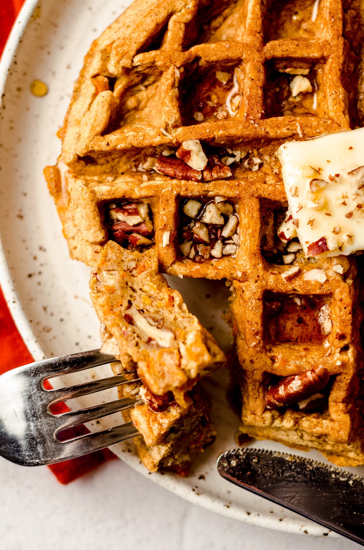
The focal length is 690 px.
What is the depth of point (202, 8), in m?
0.178
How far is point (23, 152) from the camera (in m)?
0.207
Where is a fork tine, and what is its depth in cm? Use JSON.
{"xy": [90, 387], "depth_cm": 18.3}
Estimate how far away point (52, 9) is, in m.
0.205
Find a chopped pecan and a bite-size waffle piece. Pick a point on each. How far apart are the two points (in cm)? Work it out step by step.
Chopped pecan: pixel (297, 388), depth ≈ 17.3 cm
Bite-size waffle piece: pixel (155, 356), depth ≈ 16.2 cm
Gap across the image ≈ 3.6 cm
Depth gap = 17.3 - 16.2 = 1.1 cm
Distance = √(gap across the image² + depth gap²) = √(3.6² + 1.1²) = 3.8 cm
